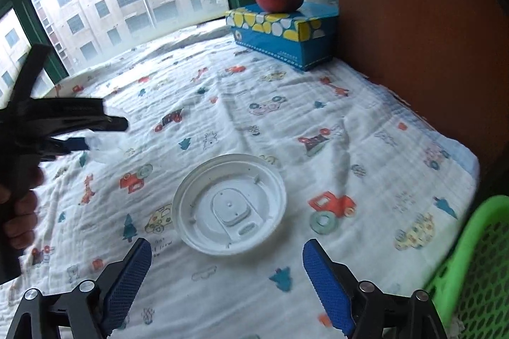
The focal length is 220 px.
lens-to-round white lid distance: 189 millimeters
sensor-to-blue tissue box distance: 251 millimeters
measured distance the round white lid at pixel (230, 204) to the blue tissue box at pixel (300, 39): 254 millimeters
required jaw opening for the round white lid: 99 millimeters
